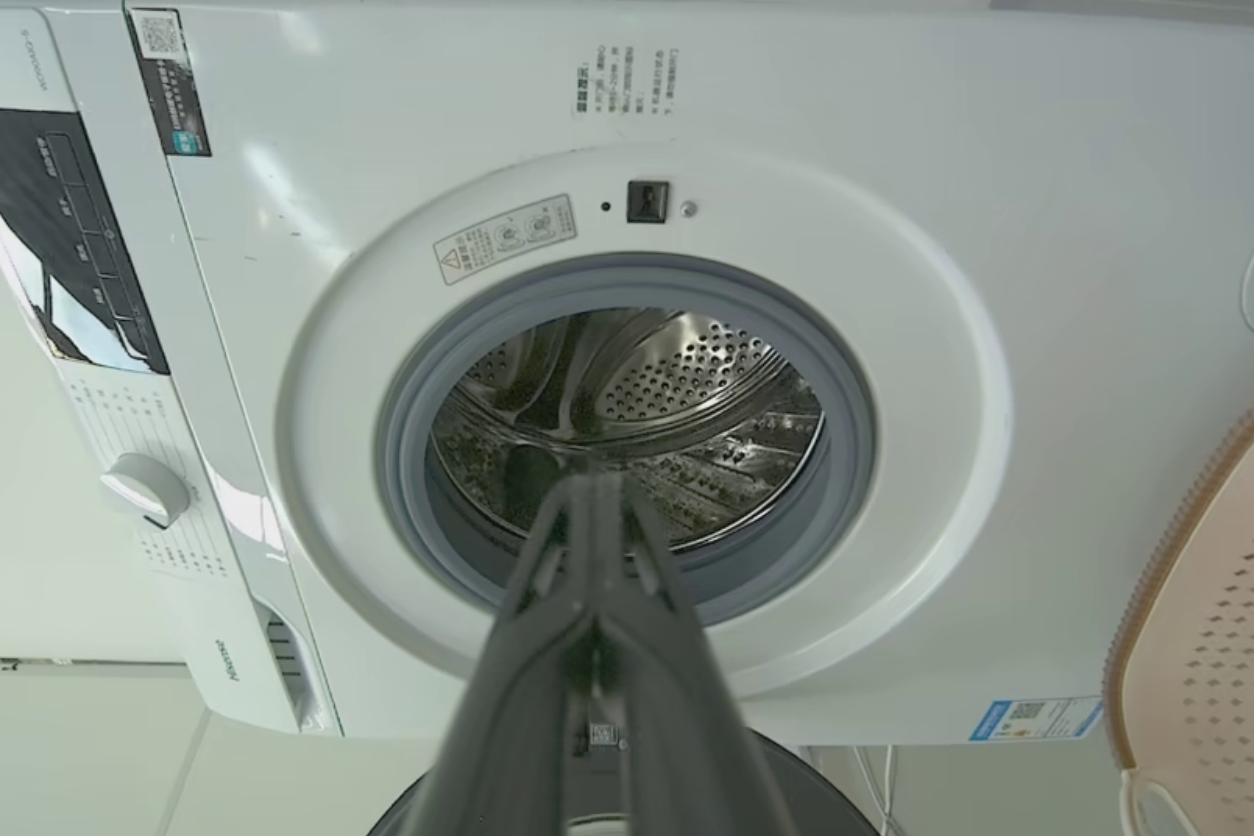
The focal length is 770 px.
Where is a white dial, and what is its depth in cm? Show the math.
Pixel: (144, 482)
Opposite edges: (119, 460), (180, 516)
Size in the image = √((180 − 119)² + (516 − 460)²) = 83 px
Actual size ≈ 5.3 cm
Depth = focal length × actual size ÷ size in the image = 770 × 5.3 ÷ 83 = 49.2 cm
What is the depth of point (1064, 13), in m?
0.343
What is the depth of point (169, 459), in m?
0.513
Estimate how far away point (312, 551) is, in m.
0.563
